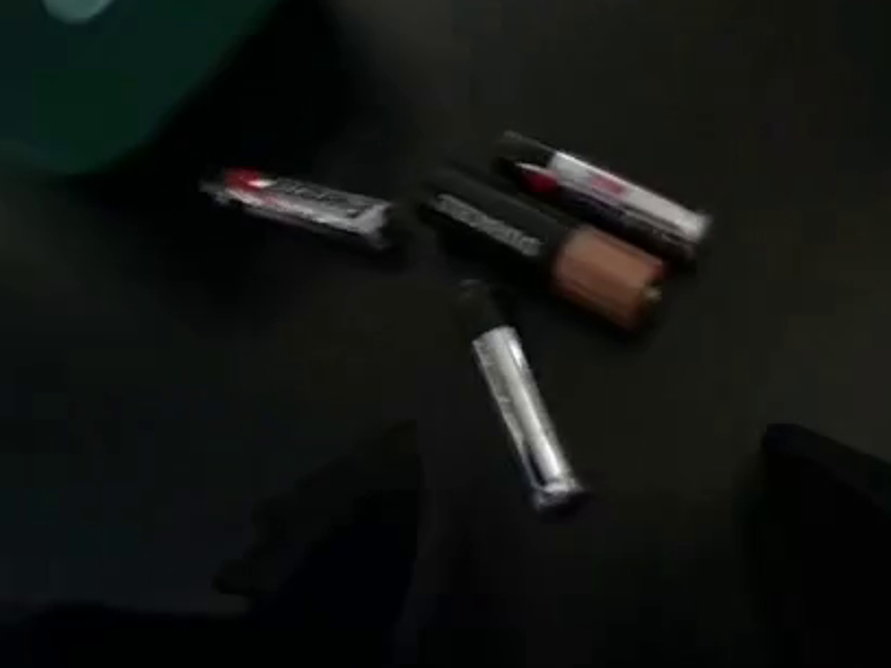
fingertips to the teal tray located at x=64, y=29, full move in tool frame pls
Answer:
left 9.7 centimeters, up 6.3 centimeters, forward 4.6 centimeters
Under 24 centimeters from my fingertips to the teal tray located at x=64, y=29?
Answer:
yep
